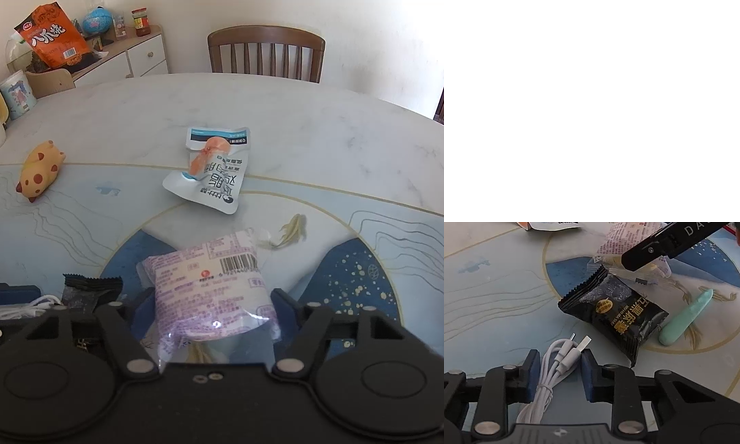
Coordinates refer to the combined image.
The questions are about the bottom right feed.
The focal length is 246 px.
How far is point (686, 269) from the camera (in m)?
0.255
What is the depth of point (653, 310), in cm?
17.5
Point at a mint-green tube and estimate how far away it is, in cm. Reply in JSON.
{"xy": [686, 316], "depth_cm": 19.2}
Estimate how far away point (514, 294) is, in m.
0.223
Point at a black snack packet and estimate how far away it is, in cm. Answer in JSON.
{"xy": [616, 313], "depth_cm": 17.0}
